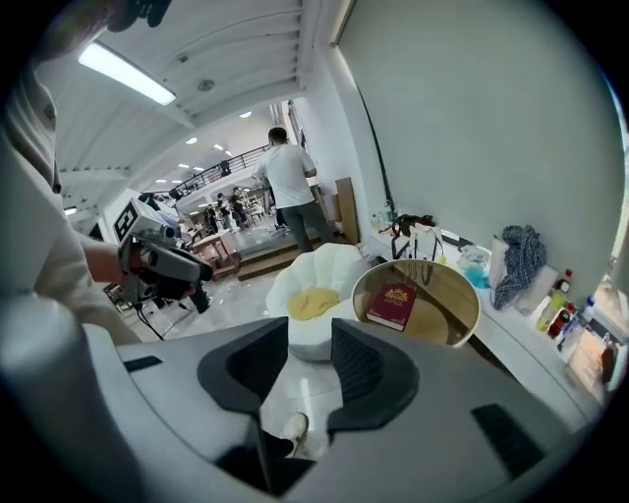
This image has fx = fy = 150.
**Question:** Please tell me the depth of the white shirt at pixel (292, 188) as seen from the camera. Use mm. A rough figure will do. Number only.
**Answer:** 1463

**Question:** From the book at pixel (392, 306), how far is the white shirt at pixel (292, 188) (mm)? A rough figure will do. Number only.
**Answer:** 1367

**Question:** please estimate depth for the book at pixel (392, 306)
Use mm. A rough figure will do. Number only.
**Answer:** 537

**Question:** how far away is the point at (410, 248) from the camera in this shot
Use mm. A rough figure will do. Number only.
**Answer:** 1042

**Question:** Next: depth of the point at (397, 167) minus depth of the point at (308, 367). Use mm. A rough figure will do. Number only.
**Answer:** 386

**Question:** Relative to the point at (430, 274), how far back does the point at (319, 215) sit (mm)? A rough figure will do. Number only.
**Answer:** 832

